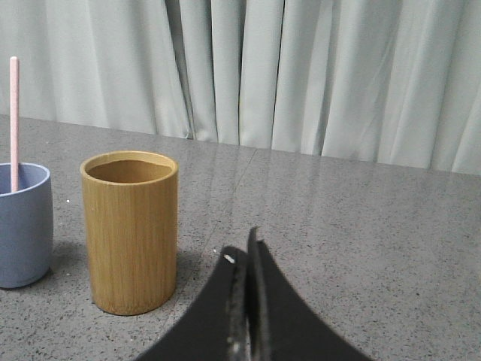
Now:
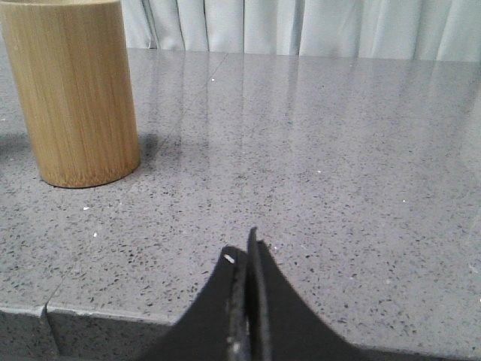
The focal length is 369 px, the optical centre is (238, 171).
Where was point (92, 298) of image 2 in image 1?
out of view
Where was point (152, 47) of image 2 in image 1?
[189, 138]
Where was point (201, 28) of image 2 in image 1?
[234, 126]
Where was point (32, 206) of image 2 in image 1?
[86, 333]
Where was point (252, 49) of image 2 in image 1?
[279, 146]
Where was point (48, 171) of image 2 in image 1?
[101, 299]
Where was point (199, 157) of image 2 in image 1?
hidden
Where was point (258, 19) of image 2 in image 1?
[286, 122]
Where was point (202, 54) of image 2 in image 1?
[233, 149]
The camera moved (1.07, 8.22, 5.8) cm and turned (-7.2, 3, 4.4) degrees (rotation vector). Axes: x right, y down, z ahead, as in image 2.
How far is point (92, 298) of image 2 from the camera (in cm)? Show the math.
In image 1: out of view, so can't triangulate
Depth ≈ 19.3 cm
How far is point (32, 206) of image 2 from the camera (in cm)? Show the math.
In image 1: (86, 333)
Lens distortion: small
With the camera's turn undone = (86, 333) rotated by (7.2, -3, -4.4) degrees = (82, 295)
Shift in y = 295 - 206 = 89 px
Pixels from centre = 295 - 171 = 124 px
Depth = (focal length * move down - pixels from centre * move ahead) / shift = (369 * 8.22 - 124 * 5.8) / 89 = (3033.18 - 719.2) / 89 = 2313.98 / 89 = 26.0 cm
